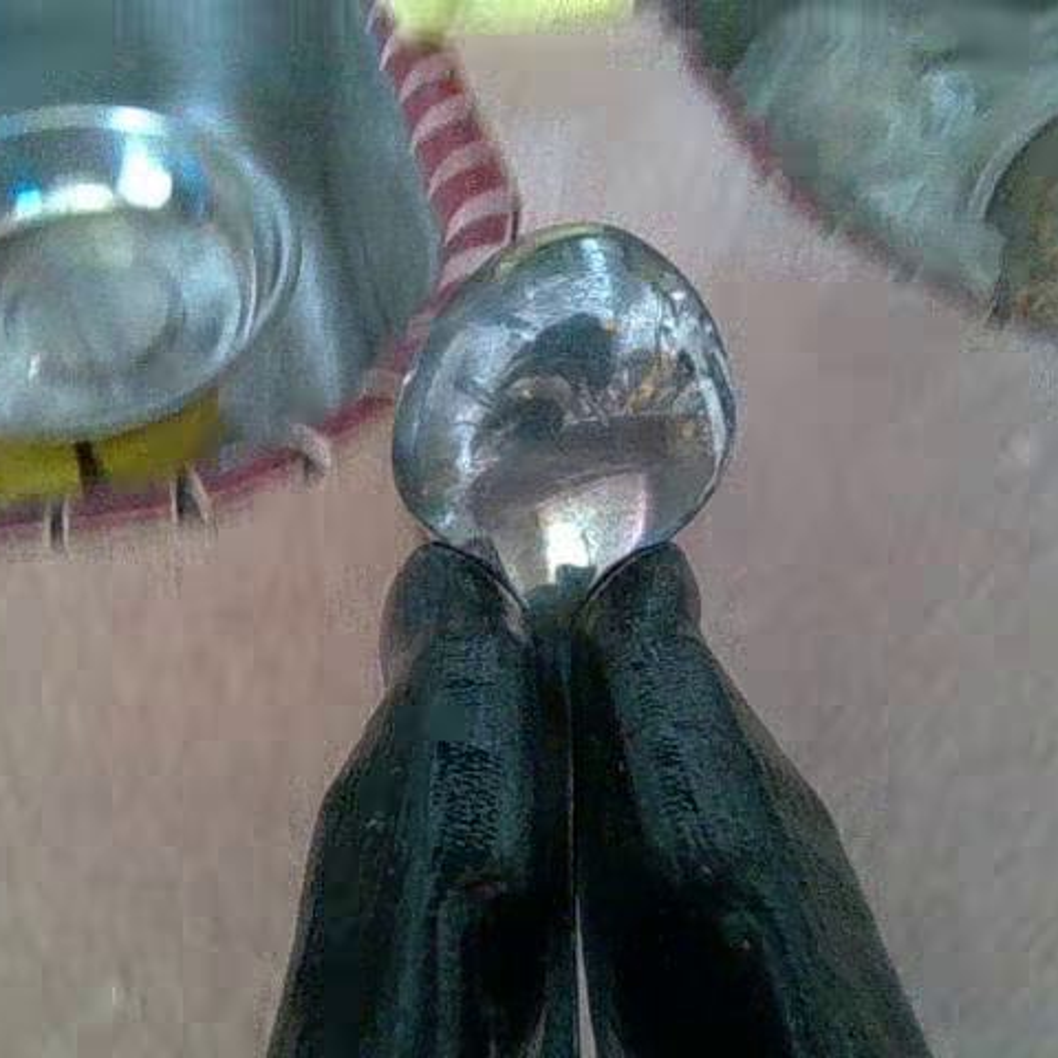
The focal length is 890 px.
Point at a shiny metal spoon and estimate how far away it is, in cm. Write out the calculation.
Pixel: (567, 411)
Opposite edges: (467, 549), (676, 270)
Apparent span = √((676 - 467)² + (549 - 270)²) = 349 px
Real span ≈ 4.2 cm
Distance = focal length × real span / apparent span = 890 × 4.2 / 349 = 10.7 cm
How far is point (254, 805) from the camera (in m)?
0.121
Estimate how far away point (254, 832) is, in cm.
11.8
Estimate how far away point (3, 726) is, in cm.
12.4
